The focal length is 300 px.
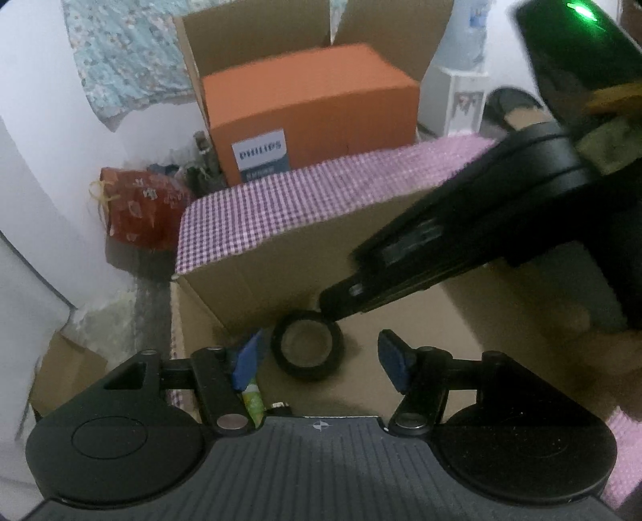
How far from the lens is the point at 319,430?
59 millimetres

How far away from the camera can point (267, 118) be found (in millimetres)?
495

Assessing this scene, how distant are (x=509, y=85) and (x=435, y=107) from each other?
2.569 feet

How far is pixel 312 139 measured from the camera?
56.2 centimetres

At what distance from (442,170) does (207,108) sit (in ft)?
1.434

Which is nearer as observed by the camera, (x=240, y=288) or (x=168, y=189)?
(x=240, y=288)

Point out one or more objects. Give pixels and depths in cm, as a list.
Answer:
- black tape roll [308, 371]: 24.9 cm
- open cardboard box [281, 273]: 25.8 cm
- red bag [143, 205]: 77.2 cm
- pink checked cloth [322, 187]: 41.2 cm

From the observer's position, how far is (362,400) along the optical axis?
0.243 metres

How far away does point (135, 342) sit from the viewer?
2.624ft

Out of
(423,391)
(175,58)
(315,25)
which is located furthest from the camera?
(175,58)

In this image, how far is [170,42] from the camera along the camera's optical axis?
2.564 ft

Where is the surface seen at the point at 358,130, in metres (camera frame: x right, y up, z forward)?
(0.074, 0.278, 0.578)

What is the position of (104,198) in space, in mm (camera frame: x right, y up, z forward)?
(-687, 205, 749)

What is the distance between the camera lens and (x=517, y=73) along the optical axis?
130.3 centimetres

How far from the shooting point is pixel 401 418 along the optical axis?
0.205 ft

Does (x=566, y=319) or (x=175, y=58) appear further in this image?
(x=175, y=58)

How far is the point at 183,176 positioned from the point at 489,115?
1594mm

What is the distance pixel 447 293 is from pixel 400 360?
0.220 meters
